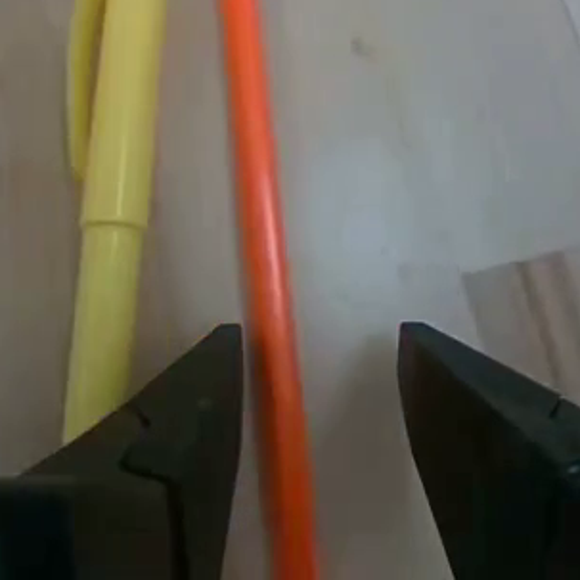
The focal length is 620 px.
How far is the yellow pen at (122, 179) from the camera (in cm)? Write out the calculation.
Real span ≈ 1.5 cm
Endpoints: (72, 175), (152, 182)
Span in pixels = √((152 − 72)² + (182 − 175)²) = 80 px
Distance from the camera = focal length × real span / span in pixels = 620 × 1.5 / 80 = 11.6 cm
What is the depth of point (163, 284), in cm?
11.2
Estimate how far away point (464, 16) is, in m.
0.13
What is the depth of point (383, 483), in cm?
10.8
